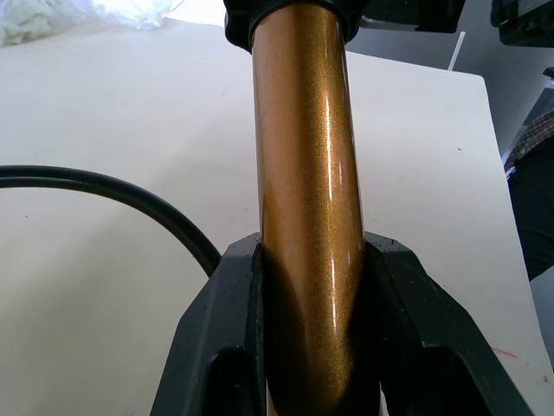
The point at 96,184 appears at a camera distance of 0.118 meters.
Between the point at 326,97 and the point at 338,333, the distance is 0.055 meters.
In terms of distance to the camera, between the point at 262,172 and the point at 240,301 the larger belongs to the point at 262,172.
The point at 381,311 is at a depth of 0.068 meters.
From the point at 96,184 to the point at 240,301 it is 0.083 meters.
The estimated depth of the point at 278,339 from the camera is 0.073 meters.
